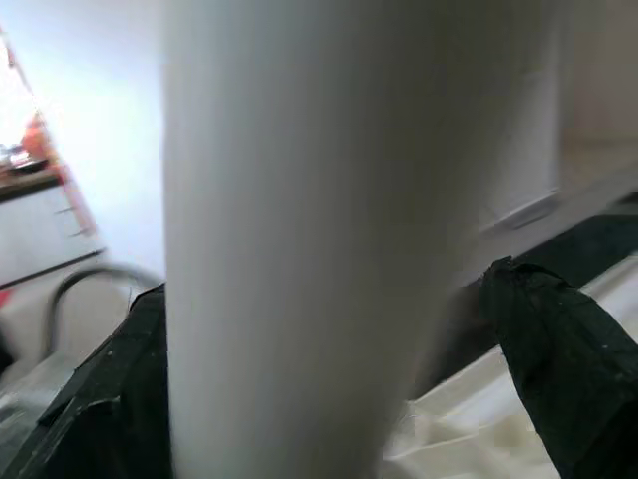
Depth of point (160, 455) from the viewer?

Close to 2.5 in.

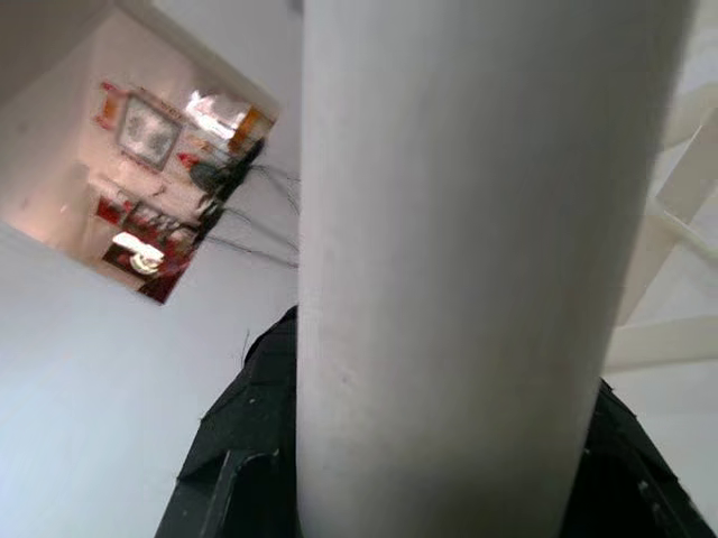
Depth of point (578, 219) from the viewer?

Close to 2.0 in.

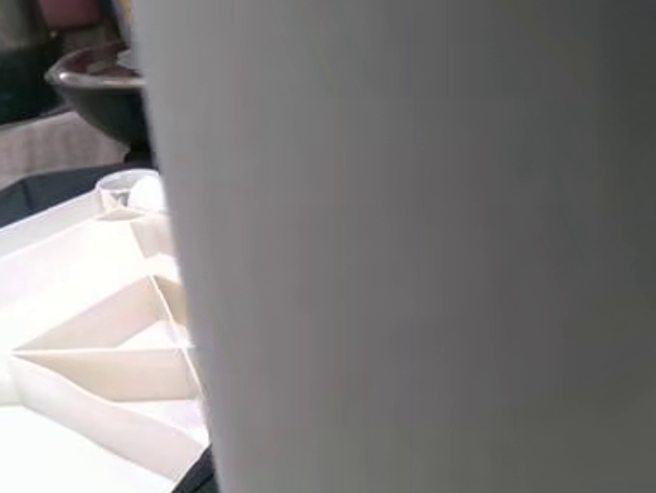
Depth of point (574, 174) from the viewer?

Close to 1.7 in.

